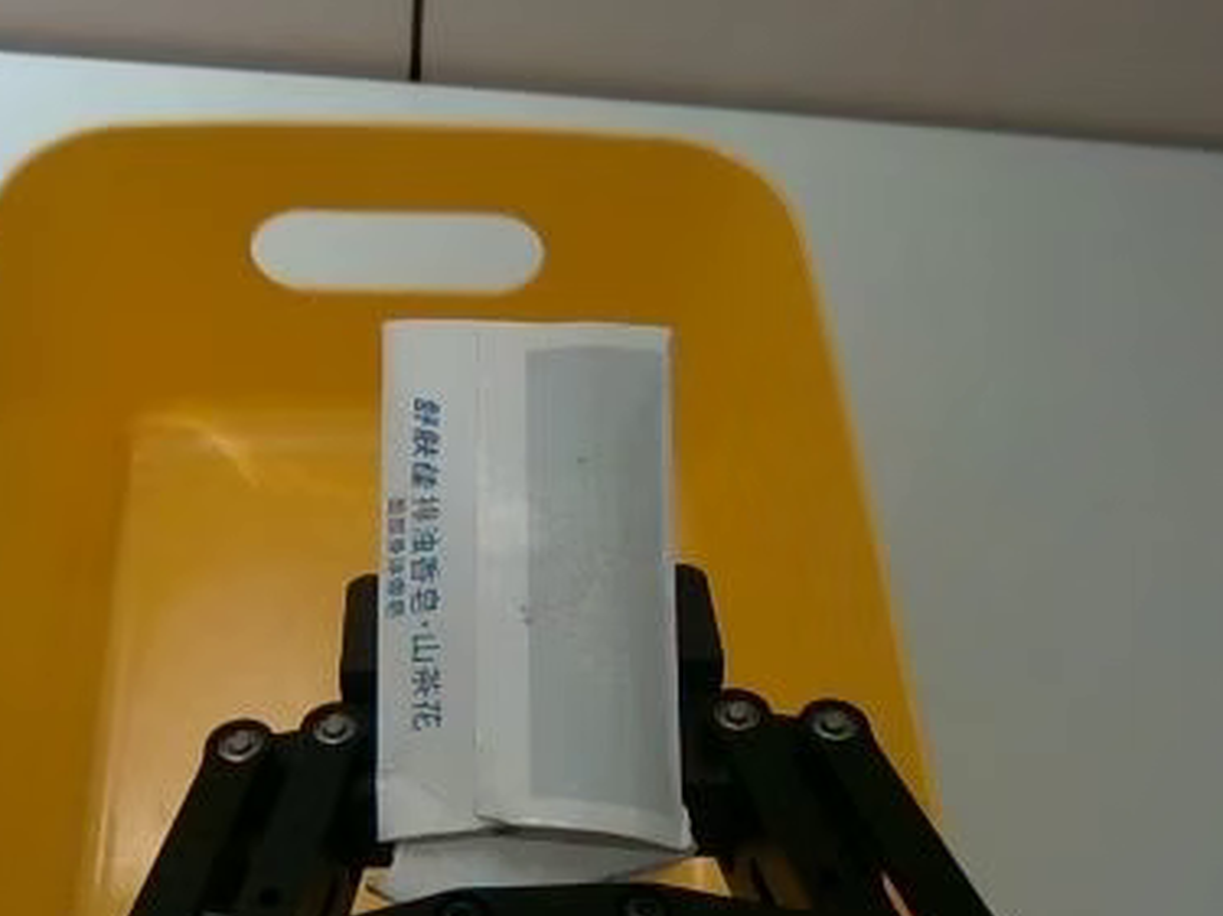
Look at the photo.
**Question:** What's the biggest dimension of the small cream cardboard carton (cm)? A rough figure will do. Digits only.
**Answer:** 6

**Question:** Jaw opening for the small cream cardboard carton (cm)? A rough figure will do. Digits only.
**Answer:** 3

